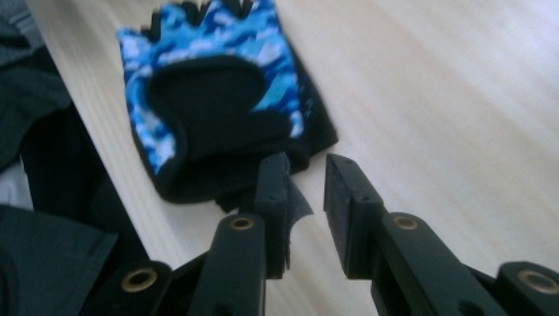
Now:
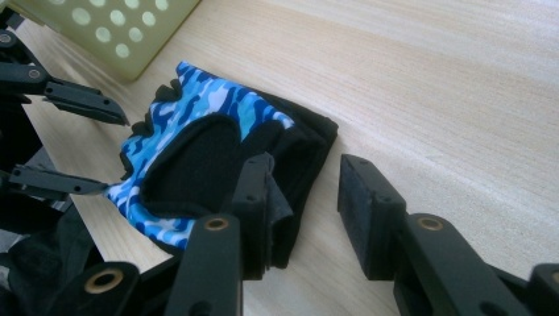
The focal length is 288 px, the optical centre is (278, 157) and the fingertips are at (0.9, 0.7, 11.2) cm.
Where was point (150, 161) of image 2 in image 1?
[178, 54]
